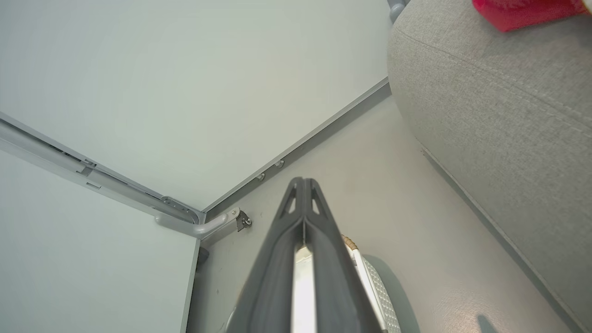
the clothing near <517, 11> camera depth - 16cm
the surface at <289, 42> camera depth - 57cm
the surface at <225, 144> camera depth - 74cm
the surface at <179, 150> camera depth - 73cm
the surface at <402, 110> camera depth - 41cm
